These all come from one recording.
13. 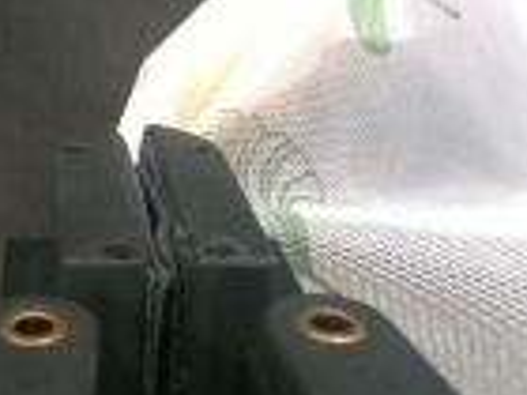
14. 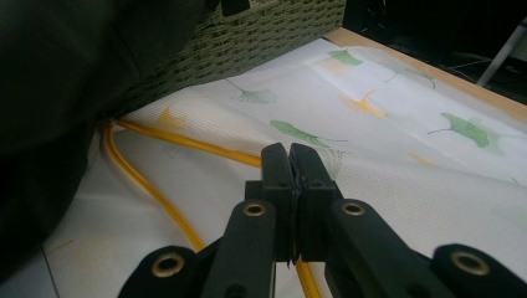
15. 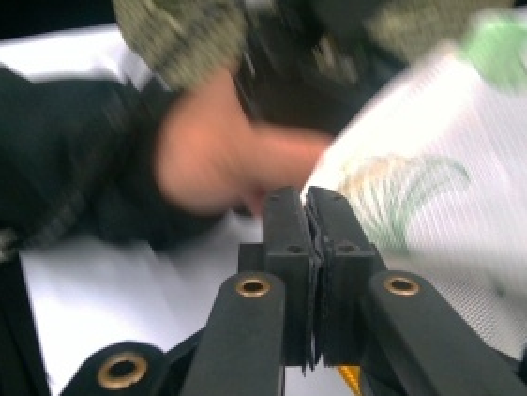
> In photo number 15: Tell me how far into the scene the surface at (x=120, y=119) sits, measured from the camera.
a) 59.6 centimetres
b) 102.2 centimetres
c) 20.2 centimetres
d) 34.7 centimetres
c
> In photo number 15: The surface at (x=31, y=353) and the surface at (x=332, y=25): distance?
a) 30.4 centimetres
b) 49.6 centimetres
a
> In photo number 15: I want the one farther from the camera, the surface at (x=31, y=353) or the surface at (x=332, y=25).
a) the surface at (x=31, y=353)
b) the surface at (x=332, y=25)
a
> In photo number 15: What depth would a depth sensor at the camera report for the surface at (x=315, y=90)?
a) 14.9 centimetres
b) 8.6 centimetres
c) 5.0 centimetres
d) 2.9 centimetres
a
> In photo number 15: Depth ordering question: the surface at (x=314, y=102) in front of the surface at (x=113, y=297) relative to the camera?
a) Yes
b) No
a
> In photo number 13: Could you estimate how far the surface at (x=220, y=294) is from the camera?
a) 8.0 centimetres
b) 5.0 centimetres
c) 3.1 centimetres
a
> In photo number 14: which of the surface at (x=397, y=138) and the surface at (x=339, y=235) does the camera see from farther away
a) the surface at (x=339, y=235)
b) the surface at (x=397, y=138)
b
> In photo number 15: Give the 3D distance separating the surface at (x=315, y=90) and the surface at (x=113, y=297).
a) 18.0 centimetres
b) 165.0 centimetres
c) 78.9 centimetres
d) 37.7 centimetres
a
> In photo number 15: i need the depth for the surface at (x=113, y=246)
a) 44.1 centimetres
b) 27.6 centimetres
b
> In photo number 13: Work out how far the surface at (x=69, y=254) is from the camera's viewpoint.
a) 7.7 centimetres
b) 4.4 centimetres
a
